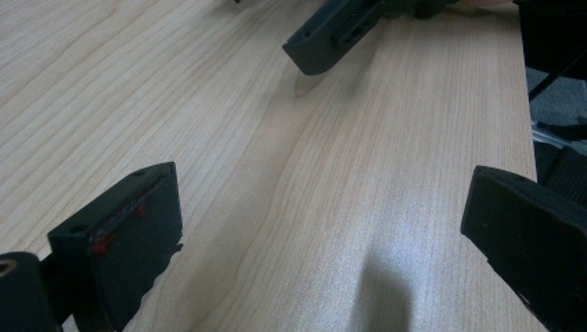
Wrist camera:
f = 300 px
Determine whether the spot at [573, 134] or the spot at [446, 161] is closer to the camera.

the spot at [446, 161]

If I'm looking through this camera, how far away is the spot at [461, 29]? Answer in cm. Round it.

about 22 cm

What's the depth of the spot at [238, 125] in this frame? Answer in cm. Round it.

about 15 cm

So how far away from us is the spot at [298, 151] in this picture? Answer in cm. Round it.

about 14 cm

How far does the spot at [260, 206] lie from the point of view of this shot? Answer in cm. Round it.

about 12 cm

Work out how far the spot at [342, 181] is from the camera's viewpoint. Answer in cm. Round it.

about 14 cm

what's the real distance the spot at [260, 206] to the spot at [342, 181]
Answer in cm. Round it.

about 4 cm

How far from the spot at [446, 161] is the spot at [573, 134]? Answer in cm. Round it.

about 117 cm

